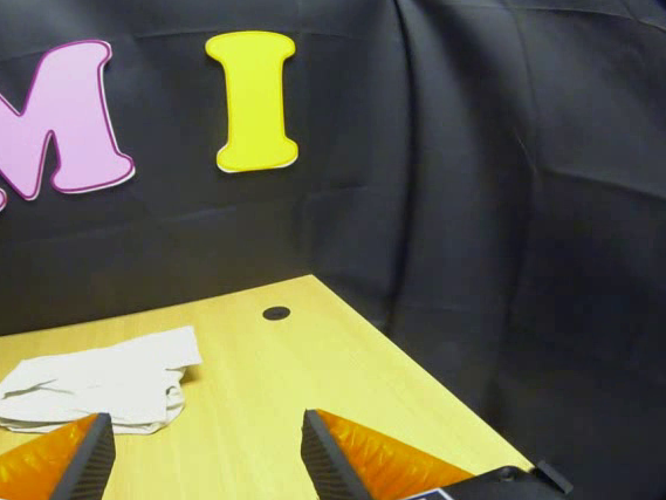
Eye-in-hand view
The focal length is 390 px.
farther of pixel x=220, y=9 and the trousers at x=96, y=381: pixel x=220, y=9
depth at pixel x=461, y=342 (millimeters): 834
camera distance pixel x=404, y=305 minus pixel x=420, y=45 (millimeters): 188
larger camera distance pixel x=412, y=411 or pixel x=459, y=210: pixel x=459, y=210
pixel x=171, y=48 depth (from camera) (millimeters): 529
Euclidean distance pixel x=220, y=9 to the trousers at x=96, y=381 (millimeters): 769
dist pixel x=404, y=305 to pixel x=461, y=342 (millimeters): 180
